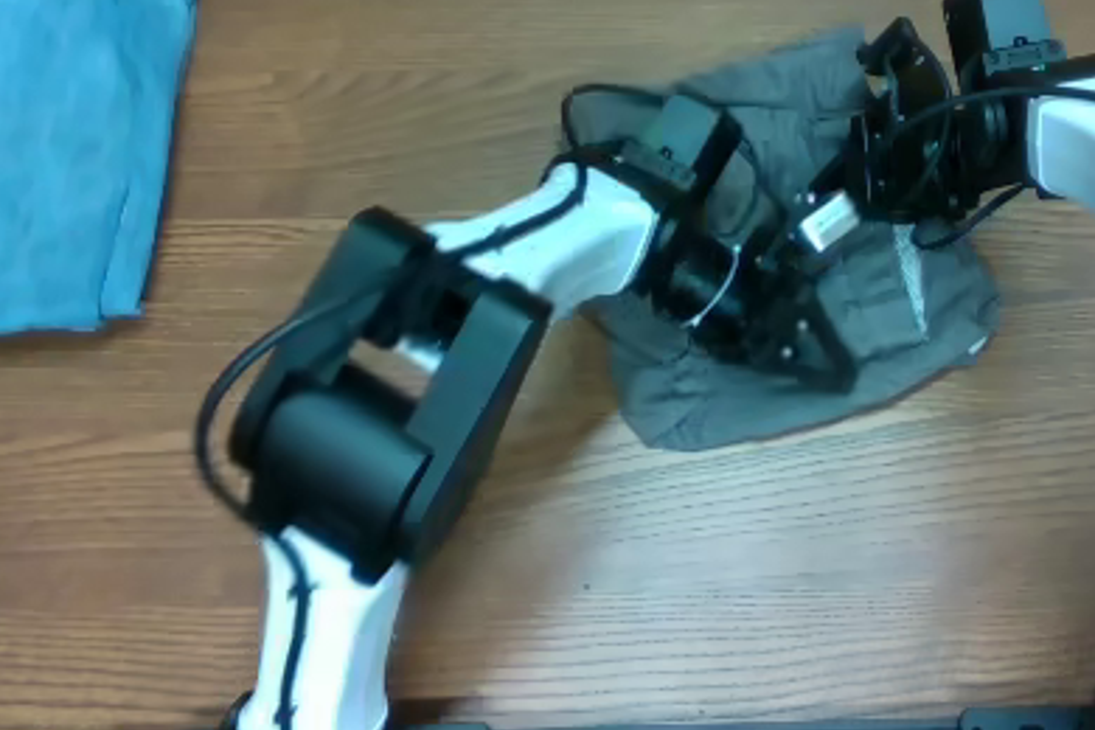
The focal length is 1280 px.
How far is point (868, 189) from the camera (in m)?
0.846
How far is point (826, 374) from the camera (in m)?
0.857
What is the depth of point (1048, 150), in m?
0.686
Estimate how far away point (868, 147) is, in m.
0.850
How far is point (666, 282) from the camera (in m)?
0.819
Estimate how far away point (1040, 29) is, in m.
0.781
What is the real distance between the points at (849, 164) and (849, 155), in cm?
1.1
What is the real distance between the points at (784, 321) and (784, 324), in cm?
0.2
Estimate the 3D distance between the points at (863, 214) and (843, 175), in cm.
7.8
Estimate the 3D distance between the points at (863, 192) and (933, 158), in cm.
5.1
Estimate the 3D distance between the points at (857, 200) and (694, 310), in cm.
13.7
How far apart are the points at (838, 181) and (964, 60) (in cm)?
15.5
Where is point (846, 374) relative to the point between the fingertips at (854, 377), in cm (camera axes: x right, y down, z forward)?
-0.7, -0.3, -0.7
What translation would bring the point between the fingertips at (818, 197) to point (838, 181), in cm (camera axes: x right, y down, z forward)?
1.2, -1.2, -1.9
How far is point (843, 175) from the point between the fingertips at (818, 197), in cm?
3.3
